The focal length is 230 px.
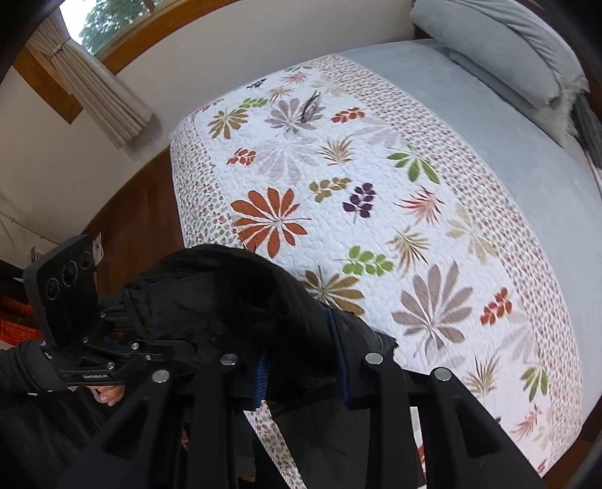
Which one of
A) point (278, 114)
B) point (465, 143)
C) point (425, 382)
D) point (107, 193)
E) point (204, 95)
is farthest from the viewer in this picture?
point (107, 193)

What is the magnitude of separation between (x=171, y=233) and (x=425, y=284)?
4.270ft

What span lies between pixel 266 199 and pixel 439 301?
1.382ft

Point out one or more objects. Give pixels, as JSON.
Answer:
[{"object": "black sleeve", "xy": [26, 367]}]

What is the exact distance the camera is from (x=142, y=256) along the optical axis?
122.6 cm

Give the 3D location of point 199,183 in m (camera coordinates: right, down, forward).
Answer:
(-0.270, -0.194, 0.553)

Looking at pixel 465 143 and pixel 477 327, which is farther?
pixel 465 143

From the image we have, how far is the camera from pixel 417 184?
459mm

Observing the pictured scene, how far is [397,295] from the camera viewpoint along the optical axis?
0.405 m

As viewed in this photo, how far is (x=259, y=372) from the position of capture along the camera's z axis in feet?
0.255

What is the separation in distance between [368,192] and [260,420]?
53.1 centimetres

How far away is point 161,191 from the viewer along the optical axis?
1333 mm

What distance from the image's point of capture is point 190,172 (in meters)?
0.582

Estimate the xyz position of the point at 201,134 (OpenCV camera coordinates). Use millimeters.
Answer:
(-315, -385, 608)

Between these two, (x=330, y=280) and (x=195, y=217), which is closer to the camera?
(x=330, y=280)

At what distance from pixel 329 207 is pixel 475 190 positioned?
370 mm

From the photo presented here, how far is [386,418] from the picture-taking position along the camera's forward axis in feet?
0.162

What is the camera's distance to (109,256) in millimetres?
1313
